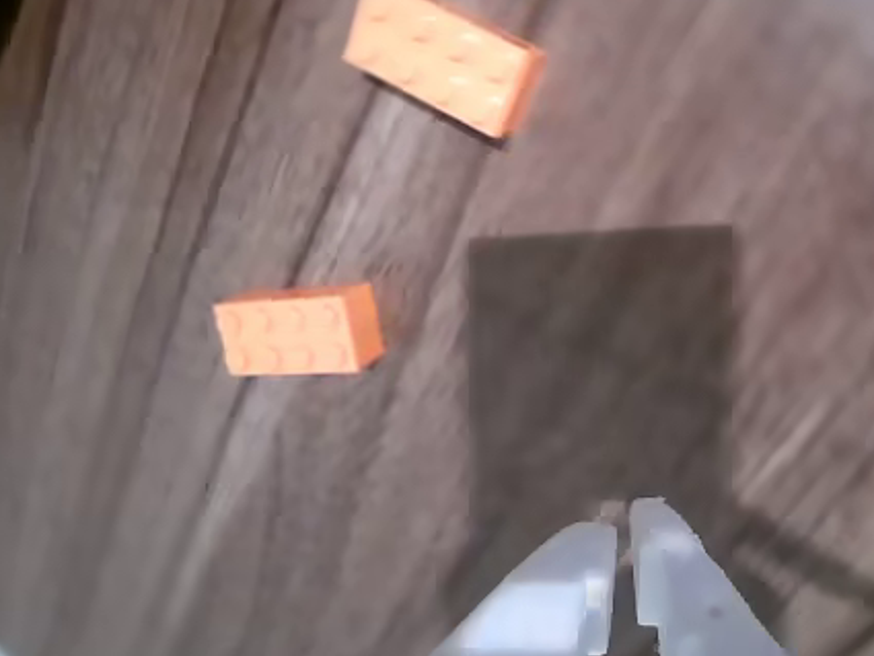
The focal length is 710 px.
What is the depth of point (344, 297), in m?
0.152
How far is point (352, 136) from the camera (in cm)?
15.4
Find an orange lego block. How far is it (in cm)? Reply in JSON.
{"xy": [293, 332], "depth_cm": 15.6}
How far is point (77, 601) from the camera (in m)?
0.220
